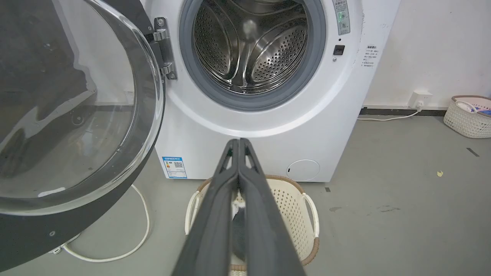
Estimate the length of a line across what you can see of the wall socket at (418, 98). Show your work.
Physical size ≈ 10.9 cm
Endpoints: (411, 95), (428, 104)
Size in pixels = sqrt((428 - 411)^2 + (104 - 95)^2) = 19 px
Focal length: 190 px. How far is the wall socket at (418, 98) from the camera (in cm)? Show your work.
Distance = focal length * physical size / size in pixels = 190 * 10.9 / 19 = 109.0 cm
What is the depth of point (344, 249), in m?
0.52
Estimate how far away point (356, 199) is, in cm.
65.5
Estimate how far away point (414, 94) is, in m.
1.02
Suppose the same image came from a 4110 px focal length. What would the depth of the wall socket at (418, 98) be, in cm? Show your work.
Distance = focal length * physical size / size in pixels = 4110 * 10.9 / 19 = 2357.8 cm
